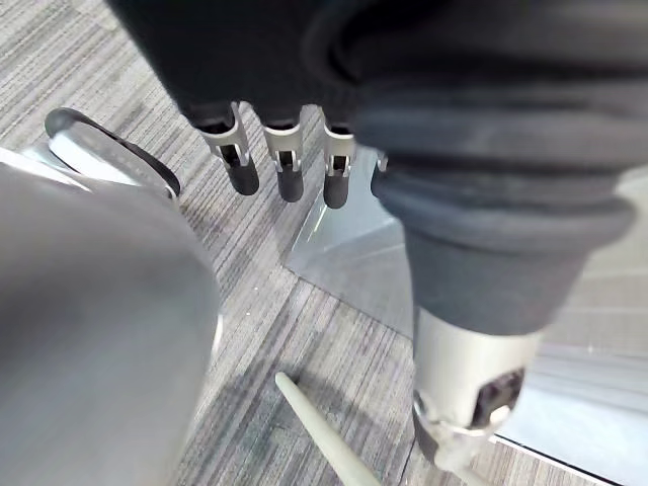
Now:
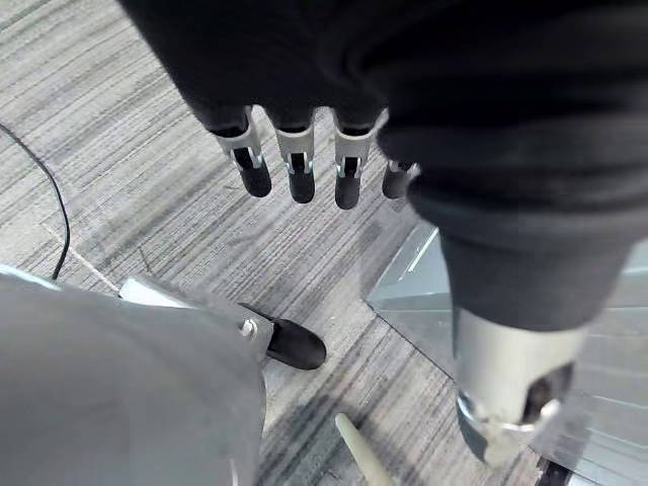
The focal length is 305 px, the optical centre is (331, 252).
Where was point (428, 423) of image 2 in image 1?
[360, 361]
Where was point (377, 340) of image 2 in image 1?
[303, 301]
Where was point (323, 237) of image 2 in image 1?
[231, 211]
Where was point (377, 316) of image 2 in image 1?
[299, 278]
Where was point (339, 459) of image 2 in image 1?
[285, 412]
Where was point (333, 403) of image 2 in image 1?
[271, 365]
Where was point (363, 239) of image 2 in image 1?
[274, 207]
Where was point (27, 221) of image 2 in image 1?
out of view
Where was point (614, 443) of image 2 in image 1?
hidden
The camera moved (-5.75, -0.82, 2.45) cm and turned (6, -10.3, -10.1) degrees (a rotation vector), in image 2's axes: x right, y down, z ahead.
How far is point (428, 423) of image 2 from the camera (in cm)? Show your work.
In image 1: (360, 361)
Lens distortion: small
Without the rotation = (360, 361) rotated by (-6, 10.3, 10.1) degrees = (395, 411)
Shift in x = 395 - 428 = -33 px
Pixels from centre = 395 - 331 = 64 px
Depth = (focal length × move right - pixels from centre × move ahead) / shift = (305 × (-5.75) - 64 × 2.45) / (-33) = (-1753.75 - 156.8) / (-33) = -1910.55 / (-33) = 57.9 cm
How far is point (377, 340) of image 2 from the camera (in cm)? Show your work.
In image 1: (303, 301)
Lens distortion: small
Without the rotation = (303, 301) rotated by (-6, 10.3, 10.1) degrees = (347, 333)
Shift in x = 347 - 377 = -30 px
Pixels from centre = 347 - 331 = 16 px
Depth = (focal length × move right - pixels from centre × move ahead) / shift = (305 × (-5.75) - 16 × 2.45) / (-30) = (-1753.75 - 39.2) / (-30) = -1792.95 / (-30) = 59.8 cm
